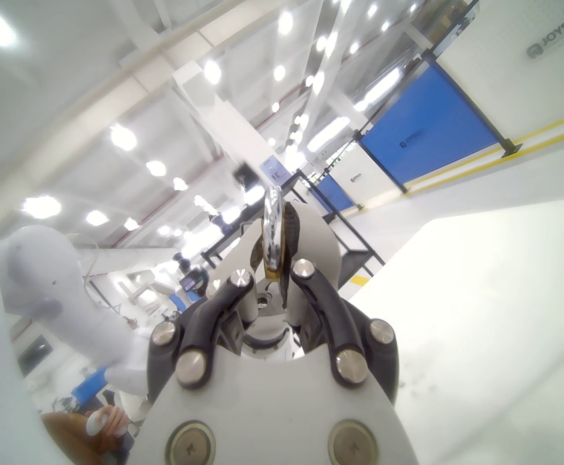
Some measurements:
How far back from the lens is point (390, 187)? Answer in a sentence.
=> The depth is 3.27 m.
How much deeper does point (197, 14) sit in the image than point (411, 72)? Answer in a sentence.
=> Point (197, 14) is farther by 1.19 m.
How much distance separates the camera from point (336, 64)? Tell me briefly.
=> Roughly 5.16 m from the viewpoint.
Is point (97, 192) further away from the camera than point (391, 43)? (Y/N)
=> N
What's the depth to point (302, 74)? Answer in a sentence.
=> That's 5.40 m.
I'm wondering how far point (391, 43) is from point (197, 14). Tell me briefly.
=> 5.44 m or so.
